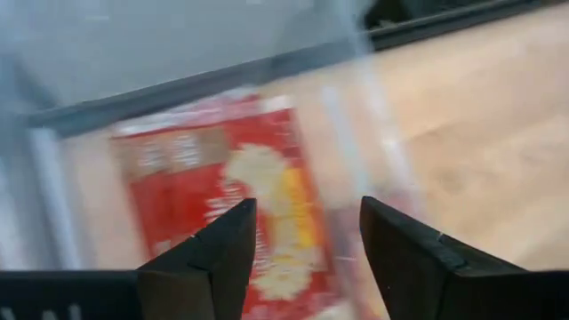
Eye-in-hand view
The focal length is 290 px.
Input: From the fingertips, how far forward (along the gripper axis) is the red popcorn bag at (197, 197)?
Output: around 3.7 inches
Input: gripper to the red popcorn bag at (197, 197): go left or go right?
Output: left
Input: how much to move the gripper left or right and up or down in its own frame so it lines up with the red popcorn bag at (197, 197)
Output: left 3.0 inches, down 1.6 inches
